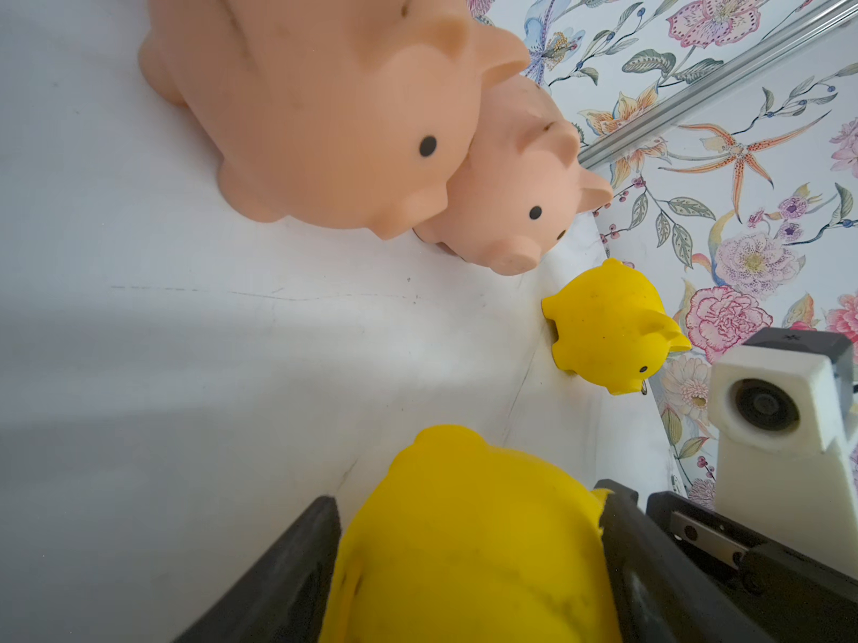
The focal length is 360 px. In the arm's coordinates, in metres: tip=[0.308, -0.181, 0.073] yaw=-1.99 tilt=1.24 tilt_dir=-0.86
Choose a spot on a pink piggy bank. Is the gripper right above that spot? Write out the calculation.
Pink piggy bank: at (520, 188)
Where the gripper would land: (471, 517)
Error right in the image ≈ 0.034 m
Error up in the image ≈ 0.145 m
Image right, in the arm's axes = (cos(yaw), sin(yaw)) = (cos(-1.99), sin(-1.99)) = (-0.407, -0.913)
Image up, in the arm's axes = (-sin(yaw), cos(yaw)) = (0.913, -0.407)
Move = error right × image right + error up × image up = 0.034 × (-0.407, -0.913) + 0.145 × (0.913, -0.407) = (0.119, -0.090) m
New position = tip + move = (0.308, -0.181) + (0.119, -0.090) = (0.427, -0.271) m
Distance to move = √(0.119² + (-0.090)²) = 0.149 m
Lined up (within 0.02 m)? 0.149 ≥ 0.02, so no
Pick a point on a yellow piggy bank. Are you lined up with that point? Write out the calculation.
Yellow piggy bank: at (620, 336)
Where the gripper would land: (471, 517)
Error right in the image ≈ 0.209 m
Error up in the image ≈ 0.140 m
Image right, in the arm's axes = (cos(yaw), sin(yaw)) = (cos(-1.99), sin(-1.99)) = (-0.407, -0.913)
Image up, in the arm's axes = (-sin(yaw), cos(yaw)) = (0.913, -0.407)
Move = error right × image right + error up × image up = 0.209 × (-0.407, -0.913) + 0.140 × (0.913, -0.407) = (0.043, -0.248) m
New position = tip + move = (0.308, -0.181) + (0.043, -0.248) = (0.351, -0.429) m
Distance to move = √(0.043² + (-0.248)²) = 0.252 m
Lined up (within 0.02 m)? 0.252 ≥ 0.02, so no
